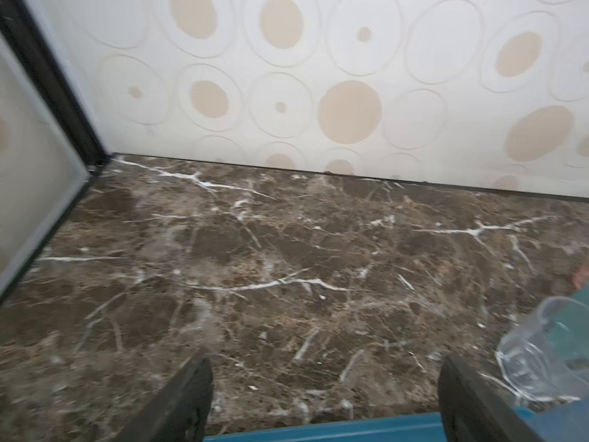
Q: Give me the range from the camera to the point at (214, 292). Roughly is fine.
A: 0.37 m
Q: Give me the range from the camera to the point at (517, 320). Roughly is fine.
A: 0.35 m
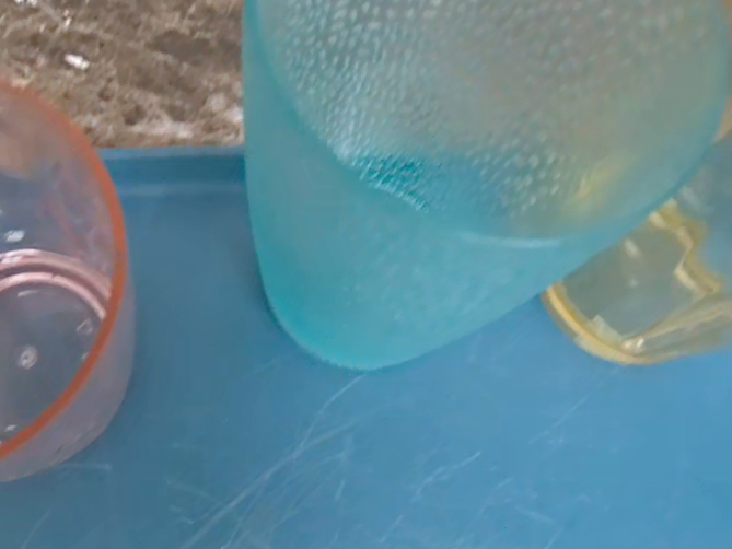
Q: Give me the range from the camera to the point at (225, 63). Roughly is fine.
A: 0.24 m
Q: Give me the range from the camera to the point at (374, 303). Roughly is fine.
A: 0.14 m
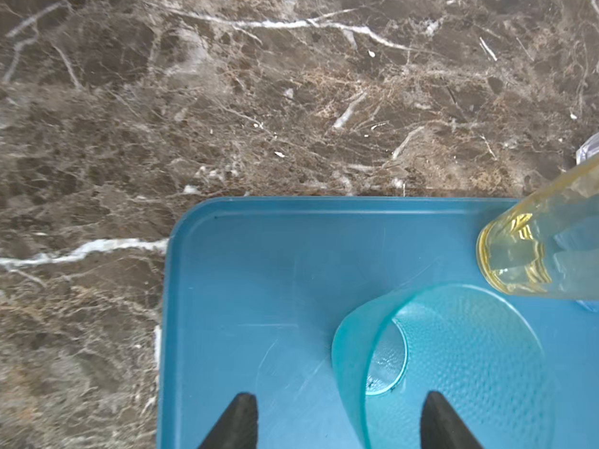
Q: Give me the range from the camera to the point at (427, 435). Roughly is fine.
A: 0.08 m
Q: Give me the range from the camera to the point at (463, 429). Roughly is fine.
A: 0.07 m
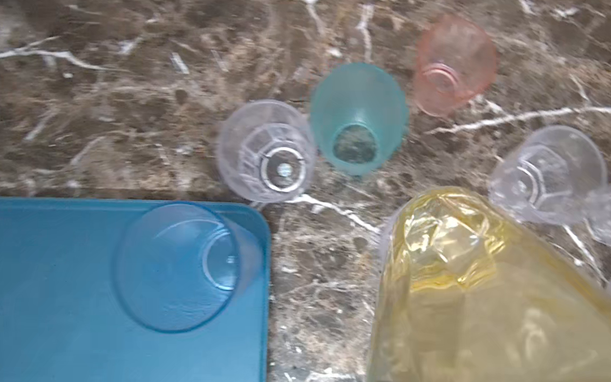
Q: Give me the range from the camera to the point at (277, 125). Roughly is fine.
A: 0.37 m
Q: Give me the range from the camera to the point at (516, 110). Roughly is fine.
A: 0.39 m
